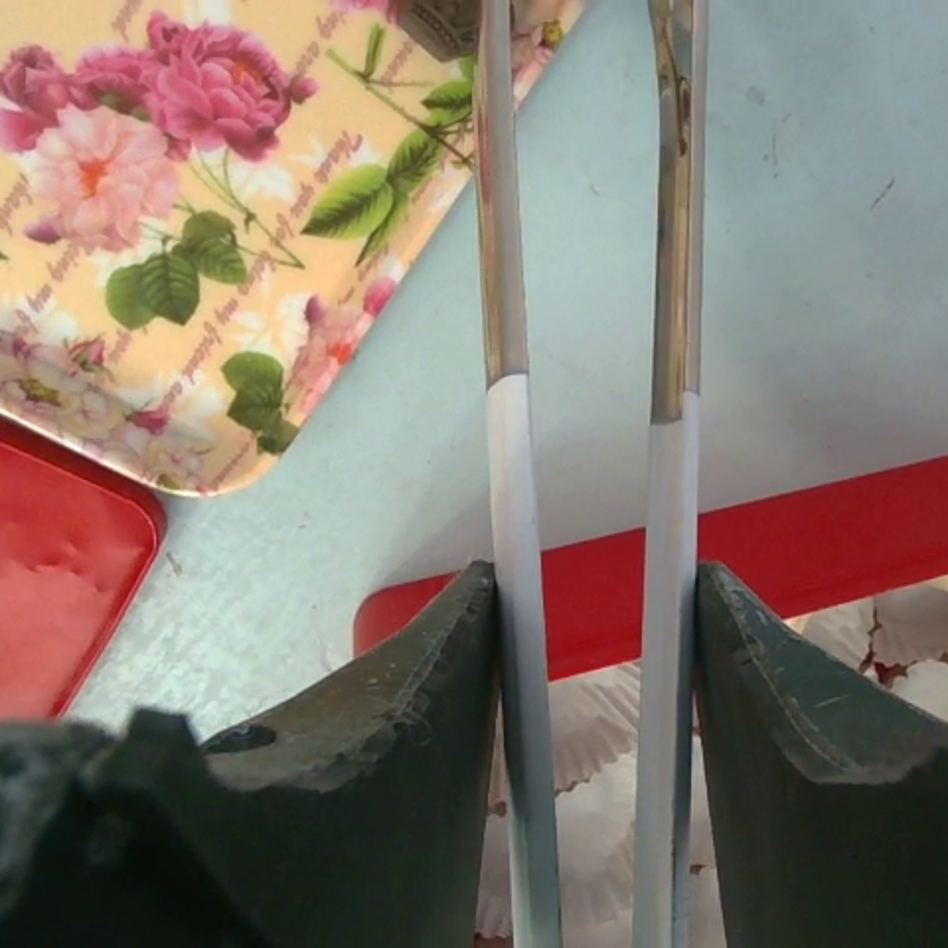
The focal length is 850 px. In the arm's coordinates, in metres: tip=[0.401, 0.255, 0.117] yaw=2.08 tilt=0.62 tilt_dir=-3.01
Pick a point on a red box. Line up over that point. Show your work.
Red box: pixel (826, 544)
Spot straight below the gripper: (503, 427)
Offset right in the picture ≈ 0.085 m
Offset up in the picture ≈ -0.031 m
Picture right, in the arm's axes = (cos(yaw), sin(yaw)) = (cos(2.08), sin(2.08)) = (-0.487, 0.873)
Picture up, in the arm's axes = (-sin(yaw), cos(yaw)) = (-0.873, -0.487)
Move = offset right * picture right + offset up * picture up = 0.085 * (-0.487, 0.873) + (-0.031) * (-0.873, -0.487) = (-0.014, 0.089) m
Goal = tip + move = (0.401, 0.255) + (-0.014, 0.089) = (0.387, 0.344) m
Distance to move = sqrt((-0.014)^2 + 0.089^2) = 0.090 m
Already lined up (within 0.02 m)? 0.090 >= 0.02, so no
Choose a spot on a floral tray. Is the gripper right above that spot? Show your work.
Floral tray: pixel (105, 216)
Spot straight below the gripper: (503, 427)
Offset right in the picture ≈ -0.095 m
Offset up in the picture ≈ 0.061 m
Picture right, in the arm's axes = (cos(yaw), sin(yaw)) = (cos(2.08), sin(2.08)) = (-0.487, 0.873)
Picture up, in the arm's axes = (-sin(yaw), cos(yaw)) = (-0.873, -0.487)
Move = offset right * picture right + offset up * picture up = -0.095 * (-0.487, 0.873) + 0.061 * (-0.873, -0.487) = (-0.007, -0.113) m
Goal = tip + move = (0.401, 0.255) + (-0.007, -0.113) = (0.394, 0.142) m
Distance to move = sqrt((-0.007)^2 + (-0.113)^2) = 0.113 m
Lined up (within 0.02 m)? 0.113 >= 0.02, so no
